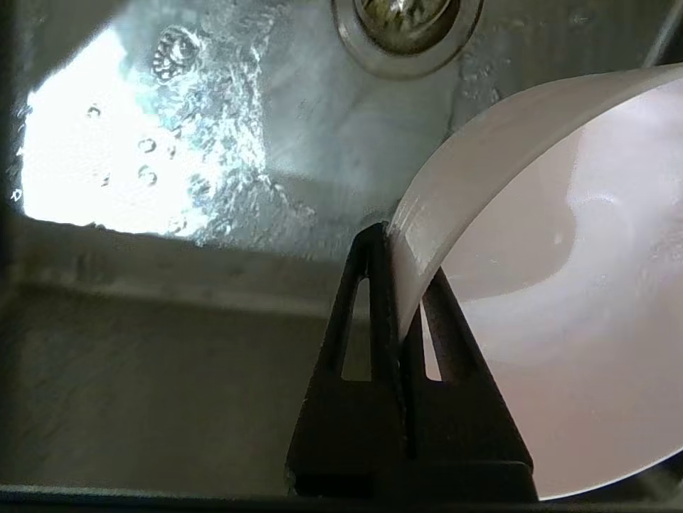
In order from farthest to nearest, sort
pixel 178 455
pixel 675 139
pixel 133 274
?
pixel 133 274 → pixel 178 455 → pixel 675 139

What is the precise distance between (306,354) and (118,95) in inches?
9.17

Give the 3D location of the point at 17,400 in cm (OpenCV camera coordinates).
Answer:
(-18.7, 8.3, 26.2)

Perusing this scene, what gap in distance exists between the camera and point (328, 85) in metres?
0.354

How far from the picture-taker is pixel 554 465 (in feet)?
0.542

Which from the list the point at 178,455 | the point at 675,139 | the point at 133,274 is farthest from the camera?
the point at 133,274

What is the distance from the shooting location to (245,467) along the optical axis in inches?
10.58

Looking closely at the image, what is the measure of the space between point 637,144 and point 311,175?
0.847ft

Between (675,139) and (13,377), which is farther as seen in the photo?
(13,377)

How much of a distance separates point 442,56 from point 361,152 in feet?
0.319

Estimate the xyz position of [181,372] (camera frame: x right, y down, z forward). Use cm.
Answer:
(-11.1, 8.0, 31.9)

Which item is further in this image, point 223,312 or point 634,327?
point 223,312

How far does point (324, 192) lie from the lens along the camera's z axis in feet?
1.268

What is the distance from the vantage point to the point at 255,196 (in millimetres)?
372

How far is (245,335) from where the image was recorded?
0.370 m

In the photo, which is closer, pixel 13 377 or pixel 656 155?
pixel 656 155

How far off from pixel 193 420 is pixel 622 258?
0.250 m

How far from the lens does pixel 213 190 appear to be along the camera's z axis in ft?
1.184

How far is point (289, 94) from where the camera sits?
0.349 metres

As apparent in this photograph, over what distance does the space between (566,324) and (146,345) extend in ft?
0.901

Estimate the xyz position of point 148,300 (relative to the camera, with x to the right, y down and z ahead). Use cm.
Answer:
(-15.6, 3.5, 37.2)

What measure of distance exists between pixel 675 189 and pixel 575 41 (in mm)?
281

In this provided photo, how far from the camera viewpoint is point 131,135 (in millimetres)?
329
